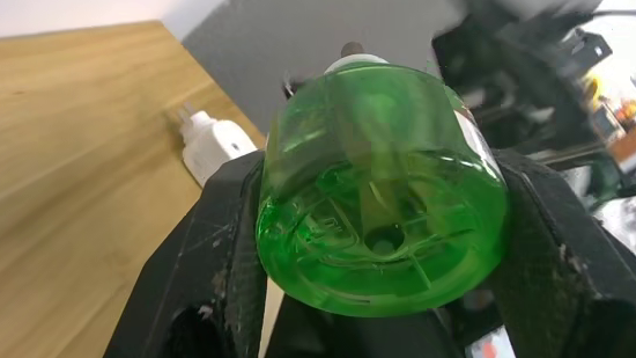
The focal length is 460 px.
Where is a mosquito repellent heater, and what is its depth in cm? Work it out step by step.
Pixel: (213, 144)
Endpoints: (181, 154), (231, 121)
Size in pixels = √((231 − 181)² + (154 − 121)²) = 60 px
Real size ≈ 5.4 cm
Depth = focal length × real size ÷ size in pixels = 460 × 5.4 ÷ 60 = 41.4 cm
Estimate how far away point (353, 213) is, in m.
0.07
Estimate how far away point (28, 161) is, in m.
0.27
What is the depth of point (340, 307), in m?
0.09
